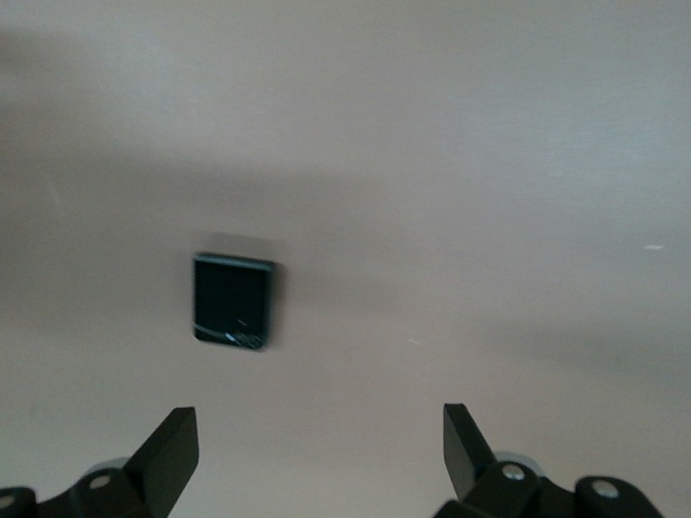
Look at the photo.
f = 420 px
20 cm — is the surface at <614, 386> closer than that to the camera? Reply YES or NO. NO
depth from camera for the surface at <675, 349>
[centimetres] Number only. 34.6
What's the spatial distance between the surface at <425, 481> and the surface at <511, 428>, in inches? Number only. 3.9
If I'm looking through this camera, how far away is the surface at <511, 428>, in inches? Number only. 15.1
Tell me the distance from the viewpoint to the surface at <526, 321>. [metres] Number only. 0.358
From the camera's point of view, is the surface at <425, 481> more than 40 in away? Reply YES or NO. NO
